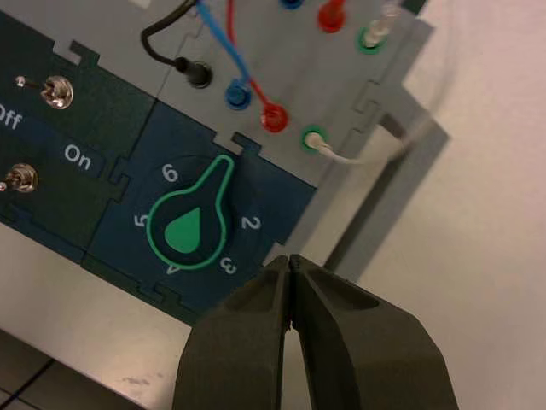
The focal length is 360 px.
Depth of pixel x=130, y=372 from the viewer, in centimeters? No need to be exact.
About 32cm

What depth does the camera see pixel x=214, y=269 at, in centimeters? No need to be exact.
About 21cm

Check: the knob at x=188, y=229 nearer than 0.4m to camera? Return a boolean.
True

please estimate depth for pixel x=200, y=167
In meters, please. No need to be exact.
About 0.20m

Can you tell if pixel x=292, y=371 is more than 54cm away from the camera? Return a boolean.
False

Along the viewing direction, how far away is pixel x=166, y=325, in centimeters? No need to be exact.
About 31cm

